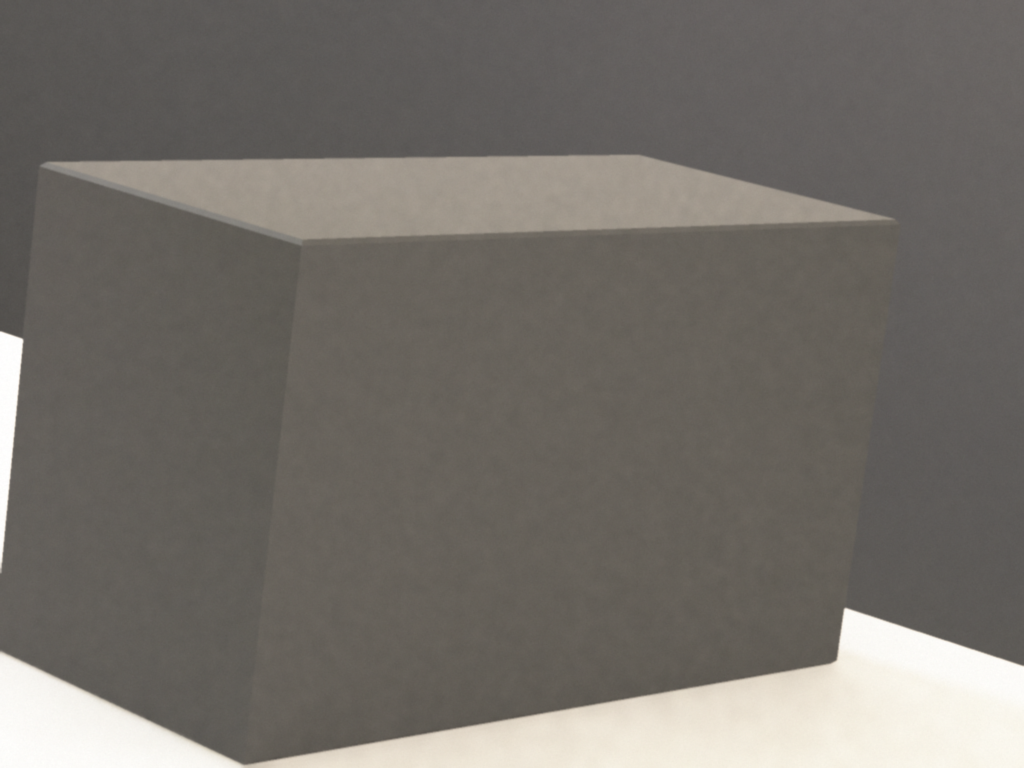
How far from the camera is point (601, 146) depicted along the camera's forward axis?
3.075 ft

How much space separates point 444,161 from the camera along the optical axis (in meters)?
0.632

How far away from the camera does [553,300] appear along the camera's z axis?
57.0 cm

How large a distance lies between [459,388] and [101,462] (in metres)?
0.060

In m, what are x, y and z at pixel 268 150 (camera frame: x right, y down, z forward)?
(-0.072, -0.069, 1.022)

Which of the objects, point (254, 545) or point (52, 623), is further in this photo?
point (52, 623)

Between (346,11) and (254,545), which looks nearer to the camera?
(254,545)

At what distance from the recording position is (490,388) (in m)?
0.565

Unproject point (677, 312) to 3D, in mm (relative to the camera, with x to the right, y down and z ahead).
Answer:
(28, -12, 593)

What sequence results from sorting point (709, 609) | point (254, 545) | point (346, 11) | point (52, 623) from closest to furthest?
point (254, 545) → point (52, 623) → point (709, 609) → point (346, 11)

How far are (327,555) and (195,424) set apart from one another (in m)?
0.029

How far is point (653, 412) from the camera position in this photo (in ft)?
1.950

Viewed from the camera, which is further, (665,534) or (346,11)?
(346,11)

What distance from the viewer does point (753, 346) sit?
1.998 ft

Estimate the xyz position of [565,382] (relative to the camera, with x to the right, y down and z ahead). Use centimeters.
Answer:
(0.9, 0.0, 57.7)

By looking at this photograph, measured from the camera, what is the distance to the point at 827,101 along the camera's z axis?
887 mm

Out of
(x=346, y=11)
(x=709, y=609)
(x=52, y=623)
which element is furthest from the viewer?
(x=346, y=11)

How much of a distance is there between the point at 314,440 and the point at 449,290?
0.112ft

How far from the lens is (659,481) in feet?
1.967

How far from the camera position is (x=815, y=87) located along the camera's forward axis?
88.9 centimetres

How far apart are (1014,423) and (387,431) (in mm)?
338

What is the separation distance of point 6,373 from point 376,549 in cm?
27.2

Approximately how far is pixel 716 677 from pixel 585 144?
34.0 centimetres
